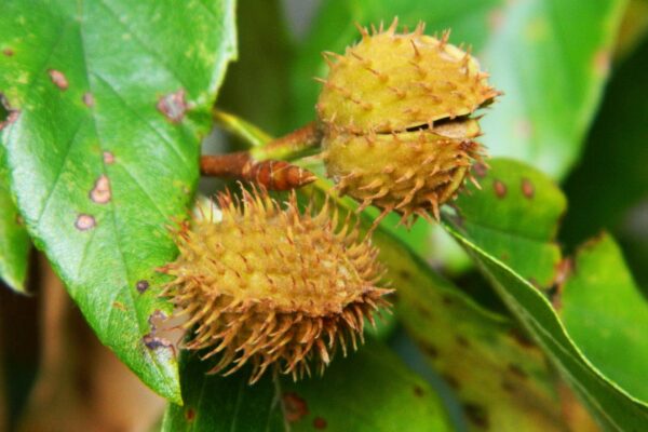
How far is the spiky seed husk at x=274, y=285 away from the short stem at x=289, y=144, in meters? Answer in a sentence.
The distance separating the spiky seed husk at x=274, y=285 and the short stem at x=289, y=144 is roughly 0.018 meters.

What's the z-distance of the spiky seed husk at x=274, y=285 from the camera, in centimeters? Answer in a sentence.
Relative to the camera, the spiky seed husk at x=274, y=285 sits at a depth of 11.5 centimeters.

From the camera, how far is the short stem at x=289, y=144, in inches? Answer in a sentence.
The camera is separated from the short stem at x=289, y=144 by 5.0 inches.

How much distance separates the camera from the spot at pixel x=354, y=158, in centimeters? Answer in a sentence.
The spot at pixel x=354, y=158 lies at roughly 11.8 centimeters from the camera.

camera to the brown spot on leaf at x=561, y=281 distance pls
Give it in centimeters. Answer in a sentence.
The distance from the camera to the brown spot on leaf at x=561, y=281 is 14.7 centimeters.

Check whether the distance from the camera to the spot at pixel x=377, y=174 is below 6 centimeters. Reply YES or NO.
NO.

